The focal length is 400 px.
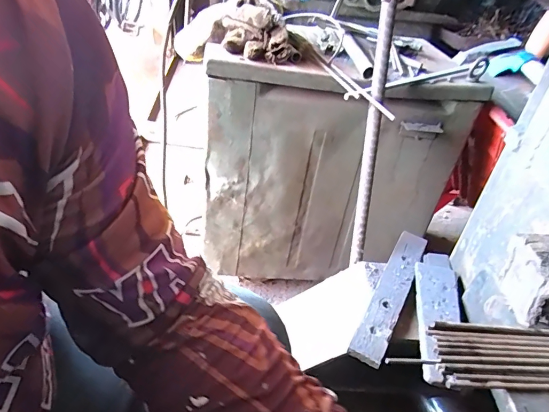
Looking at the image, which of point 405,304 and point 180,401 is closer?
point 180,401

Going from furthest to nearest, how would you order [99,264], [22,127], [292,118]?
[292,118] > [99,264] > [22,127]

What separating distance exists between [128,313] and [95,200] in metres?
0.09

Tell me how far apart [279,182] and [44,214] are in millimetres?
567

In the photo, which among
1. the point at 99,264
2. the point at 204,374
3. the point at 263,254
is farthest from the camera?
the point at 263,254

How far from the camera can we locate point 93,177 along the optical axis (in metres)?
0.21

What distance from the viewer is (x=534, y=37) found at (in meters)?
2.17

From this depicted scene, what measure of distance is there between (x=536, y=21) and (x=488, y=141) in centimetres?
197.6

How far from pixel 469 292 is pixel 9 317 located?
1.932ft

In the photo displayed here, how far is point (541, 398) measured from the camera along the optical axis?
362 millimetres

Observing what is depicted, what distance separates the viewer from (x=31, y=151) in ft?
0.60

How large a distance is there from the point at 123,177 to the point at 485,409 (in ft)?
2.29

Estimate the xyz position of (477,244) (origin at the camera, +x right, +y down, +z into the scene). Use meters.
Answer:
(0.313, 0.059, 0.622)

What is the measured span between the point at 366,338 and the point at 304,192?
12.34 inches

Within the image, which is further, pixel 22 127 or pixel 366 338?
pixel 366 338

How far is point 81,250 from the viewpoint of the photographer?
22.4 cm

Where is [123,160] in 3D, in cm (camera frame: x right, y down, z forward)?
(-8.9, -2.7, 23.8)

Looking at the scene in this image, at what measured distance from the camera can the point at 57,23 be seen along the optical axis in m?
0.18

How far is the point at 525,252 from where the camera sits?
44.9cm

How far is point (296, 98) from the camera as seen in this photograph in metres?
0.67

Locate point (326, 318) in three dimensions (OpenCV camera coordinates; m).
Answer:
(0.102, 0.220, 0.786)

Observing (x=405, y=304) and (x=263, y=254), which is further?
(x=263, y=254)

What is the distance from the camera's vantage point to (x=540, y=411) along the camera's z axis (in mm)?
354
